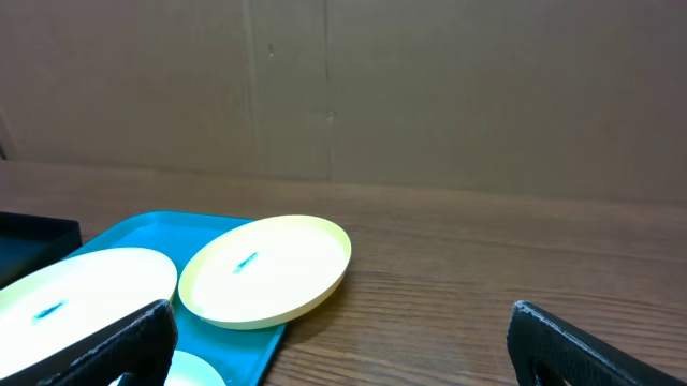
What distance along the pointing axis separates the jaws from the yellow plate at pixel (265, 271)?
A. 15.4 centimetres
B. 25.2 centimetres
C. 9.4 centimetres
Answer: B
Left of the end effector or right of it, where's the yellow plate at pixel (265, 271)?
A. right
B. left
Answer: B
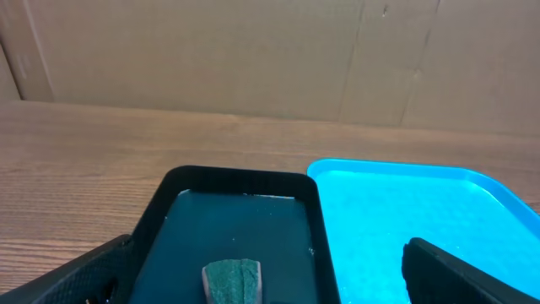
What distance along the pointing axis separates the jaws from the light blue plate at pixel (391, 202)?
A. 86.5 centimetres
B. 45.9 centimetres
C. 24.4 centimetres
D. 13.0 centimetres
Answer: C
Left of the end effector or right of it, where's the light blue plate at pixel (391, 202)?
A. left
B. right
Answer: B
